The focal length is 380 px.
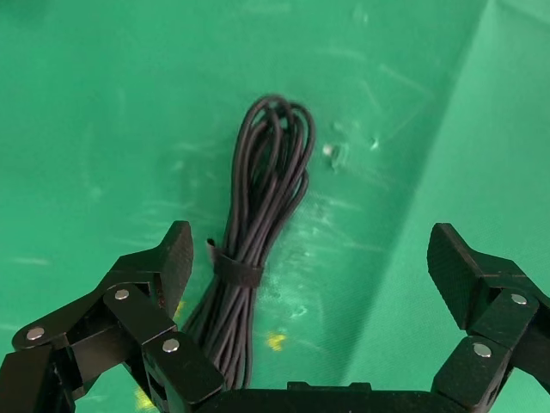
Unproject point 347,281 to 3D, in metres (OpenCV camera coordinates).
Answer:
(0.042, 0.044, 0.215)

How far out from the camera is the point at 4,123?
212 millimetres

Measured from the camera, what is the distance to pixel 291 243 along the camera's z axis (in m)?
0.214

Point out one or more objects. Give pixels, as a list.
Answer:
- coiled black data cable [269,189]

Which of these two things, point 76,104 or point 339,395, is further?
point 76,104

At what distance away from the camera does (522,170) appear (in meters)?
0.209

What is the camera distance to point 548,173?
209mm

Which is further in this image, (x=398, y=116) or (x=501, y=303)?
(x=398, y=116)

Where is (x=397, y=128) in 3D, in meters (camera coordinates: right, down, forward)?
(0.069, -0.044, 0.208)

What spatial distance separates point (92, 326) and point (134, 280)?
1.7 centimetres

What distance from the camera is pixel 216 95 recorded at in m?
0.208

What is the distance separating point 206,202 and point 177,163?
2.7cm

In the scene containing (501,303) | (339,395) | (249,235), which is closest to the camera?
(339,395)

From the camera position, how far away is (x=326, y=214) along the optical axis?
0.696 feet

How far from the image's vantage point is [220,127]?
209 mm

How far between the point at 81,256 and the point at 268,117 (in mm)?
133

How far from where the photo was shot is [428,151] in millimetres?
209

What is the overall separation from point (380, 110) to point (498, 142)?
7.1cm
